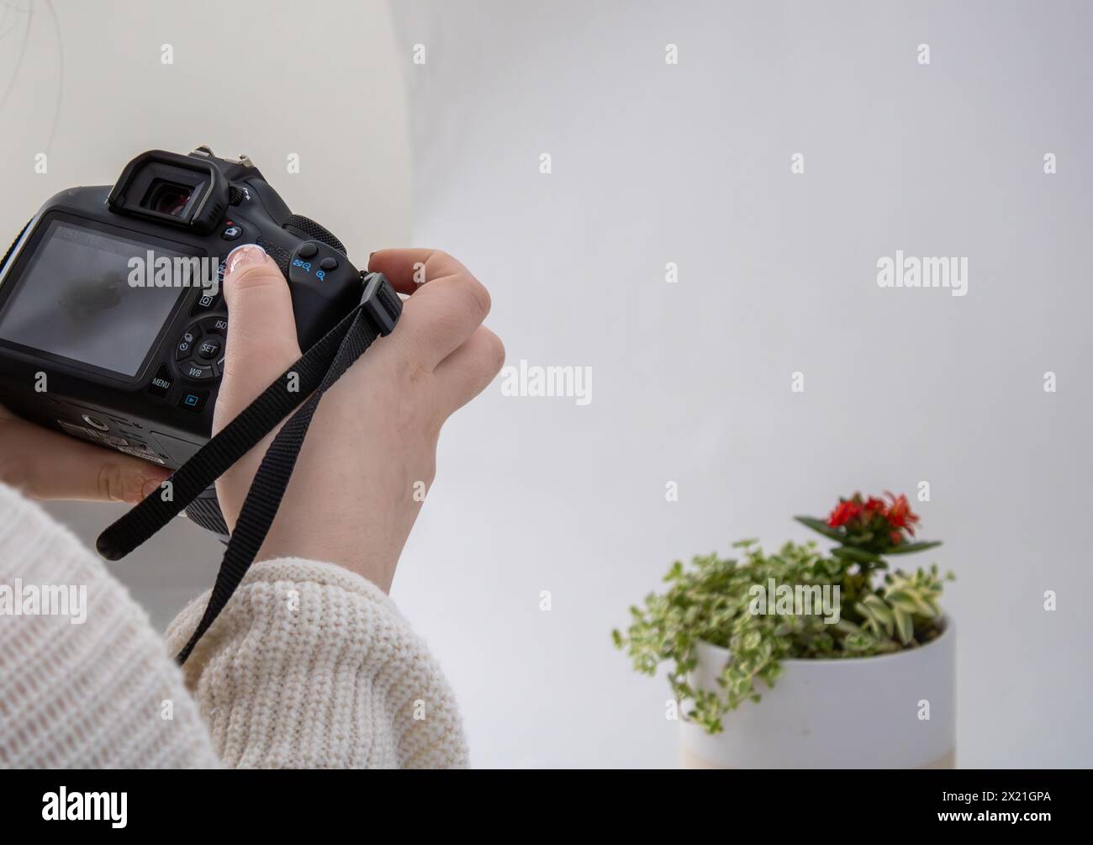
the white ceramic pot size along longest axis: 15 cm.
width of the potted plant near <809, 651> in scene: 19 cm.
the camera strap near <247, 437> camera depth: 51 cm.
